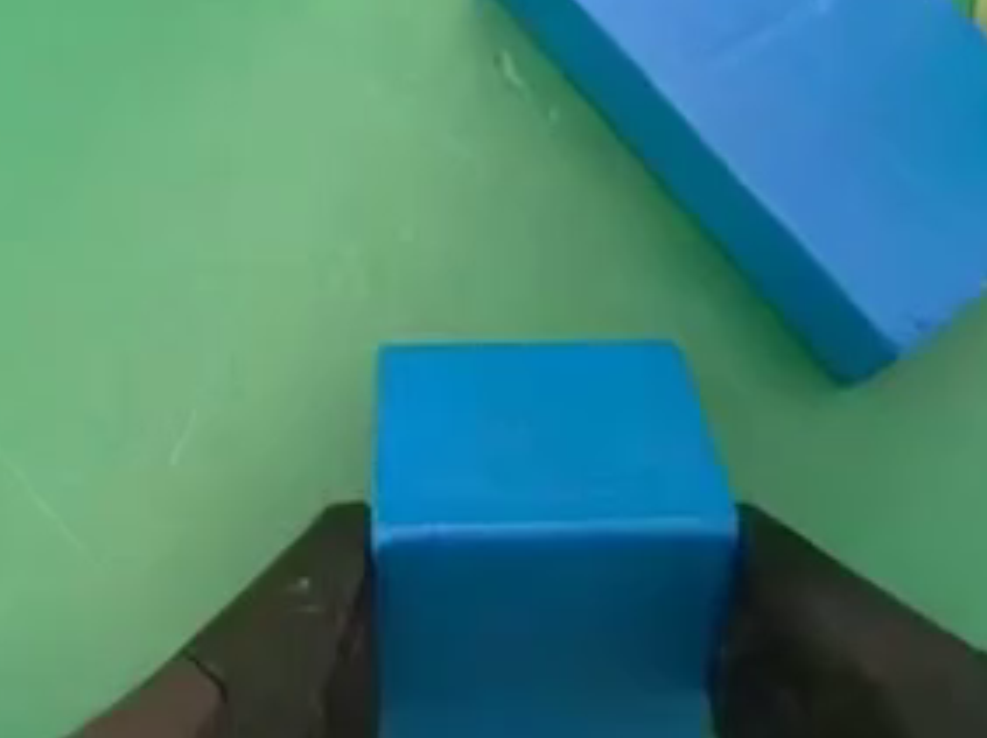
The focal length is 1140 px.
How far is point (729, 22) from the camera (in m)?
0.108
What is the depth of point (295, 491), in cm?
11.3
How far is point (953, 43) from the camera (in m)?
0.107
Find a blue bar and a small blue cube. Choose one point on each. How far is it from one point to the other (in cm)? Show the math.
Blue bar: pixel (789, 71), depth ≈ 10.7 cm
Small blue cube: pixel (551, 543), depth ≈ 9.6 cm
Gap across the image ≈ 4.9 cm
Depth gap = 10.7 - 9.6 = 1.1 cm
Distance = sqrt(gap across the image^2 + depth gap^2) = sqrt(4.9^2 + 1.1^2) = 5.0 cm
